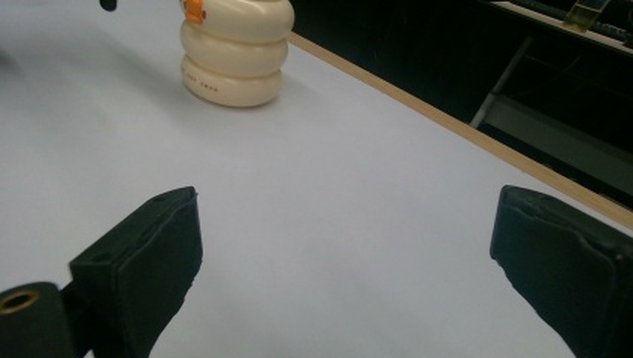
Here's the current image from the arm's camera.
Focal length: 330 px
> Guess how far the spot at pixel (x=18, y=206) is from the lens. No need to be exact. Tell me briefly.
Around 19 cm.
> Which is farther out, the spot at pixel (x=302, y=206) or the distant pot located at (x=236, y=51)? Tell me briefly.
The distant pot located at (x=236, y=51), I'd say.
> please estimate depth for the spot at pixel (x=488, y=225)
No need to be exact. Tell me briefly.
Maybe 28 cm.
